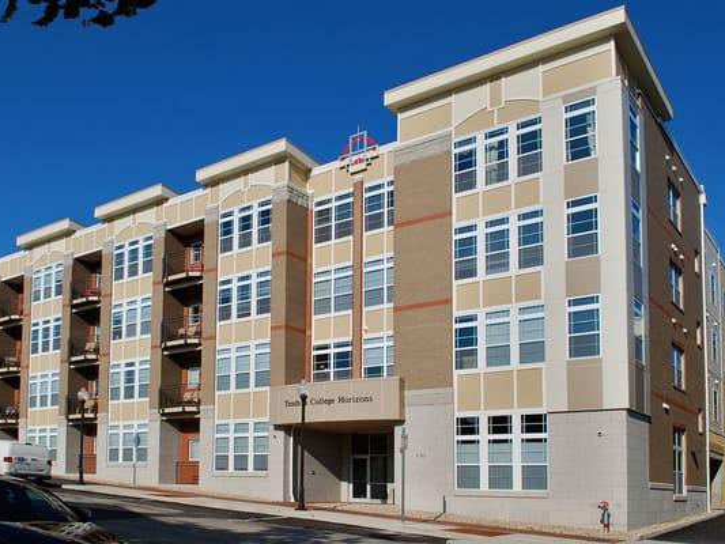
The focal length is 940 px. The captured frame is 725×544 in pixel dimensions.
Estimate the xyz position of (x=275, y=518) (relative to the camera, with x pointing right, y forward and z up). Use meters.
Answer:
(-2.57, 27.64, -7.28)

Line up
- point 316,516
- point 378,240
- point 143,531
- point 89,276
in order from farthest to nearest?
point 89,276, point 378,240, point 316,516, point 143,531

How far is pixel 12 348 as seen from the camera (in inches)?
2310

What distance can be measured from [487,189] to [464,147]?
2016 mm

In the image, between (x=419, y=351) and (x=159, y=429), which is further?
(x=159, y=429)

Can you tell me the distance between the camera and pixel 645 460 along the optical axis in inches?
1172

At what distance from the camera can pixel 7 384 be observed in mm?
57931

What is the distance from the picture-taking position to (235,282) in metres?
41.3

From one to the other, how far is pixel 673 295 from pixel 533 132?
9575 millimetres

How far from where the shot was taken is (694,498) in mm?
35969

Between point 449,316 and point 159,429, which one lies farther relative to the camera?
point 159,429

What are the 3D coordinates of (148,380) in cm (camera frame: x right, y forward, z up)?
(-1029, 4526, -521)

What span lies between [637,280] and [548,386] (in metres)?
4.52

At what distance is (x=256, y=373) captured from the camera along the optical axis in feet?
129

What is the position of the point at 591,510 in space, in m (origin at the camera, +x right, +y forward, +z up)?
(6.91, 28.24, -7.22)

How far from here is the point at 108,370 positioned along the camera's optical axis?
4763cm

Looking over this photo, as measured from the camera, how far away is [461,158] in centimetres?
3396

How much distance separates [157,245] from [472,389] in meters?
20.2

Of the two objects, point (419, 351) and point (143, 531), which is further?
point (419, 351)

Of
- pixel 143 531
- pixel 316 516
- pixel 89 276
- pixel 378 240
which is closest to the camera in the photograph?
pixel 143 531

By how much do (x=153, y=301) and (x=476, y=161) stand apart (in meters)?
19.5

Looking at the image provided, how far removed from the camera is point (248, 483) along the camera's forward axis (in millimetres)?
38405

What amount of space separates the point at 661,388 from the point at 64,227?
111 feet
